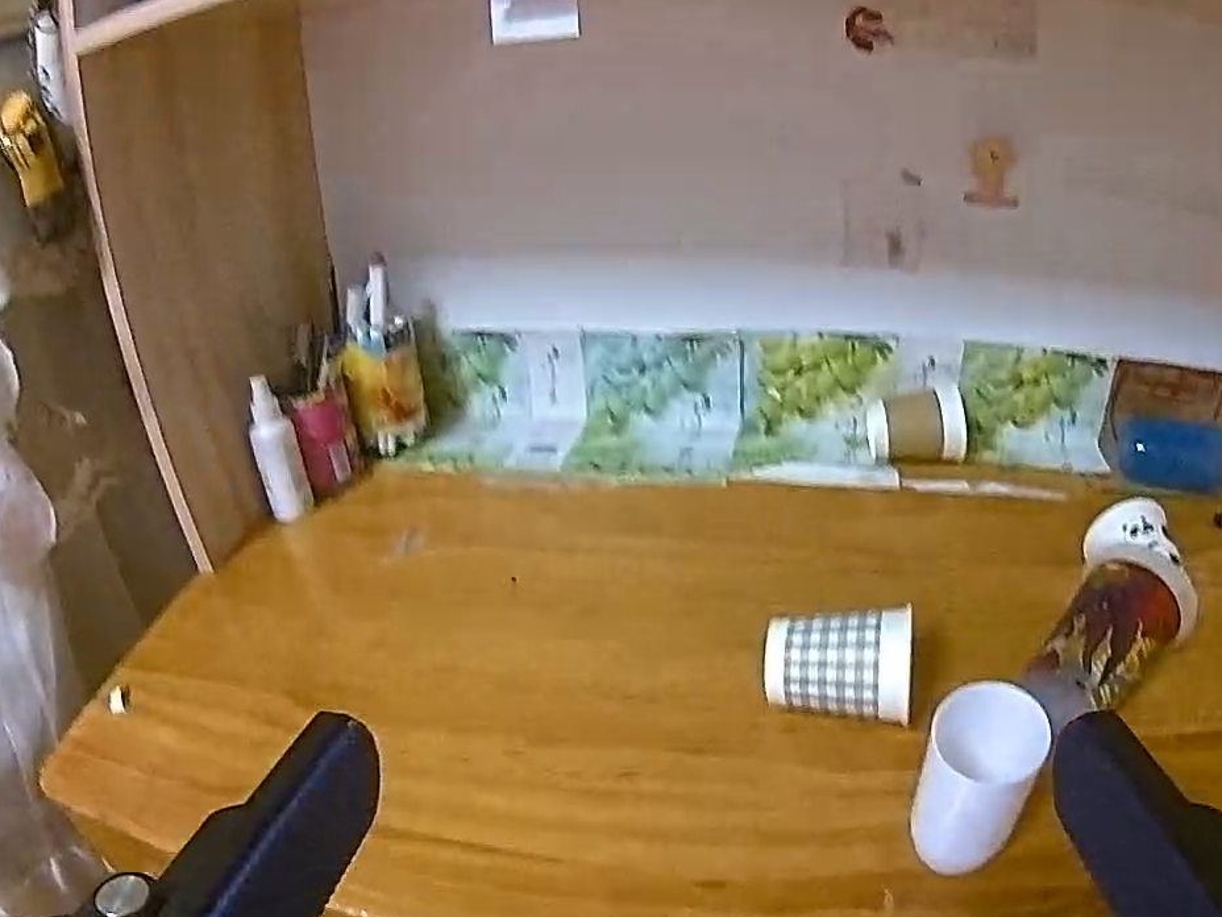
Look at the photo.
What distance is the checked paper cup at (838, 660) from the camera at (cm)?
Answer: 44.3 cm
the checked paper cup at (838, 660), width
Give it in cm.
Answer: 6.1 cm
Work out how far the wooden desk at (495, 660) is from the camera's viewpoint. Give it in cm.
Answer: 52.1 cm
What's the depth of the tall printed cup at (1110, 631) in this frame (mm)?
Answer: 434 mm
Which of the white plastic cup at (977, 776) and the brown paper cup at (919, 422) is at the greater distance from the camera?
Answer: the brown paper cup
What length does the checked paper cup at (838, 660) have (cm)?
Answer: 8.6 cm
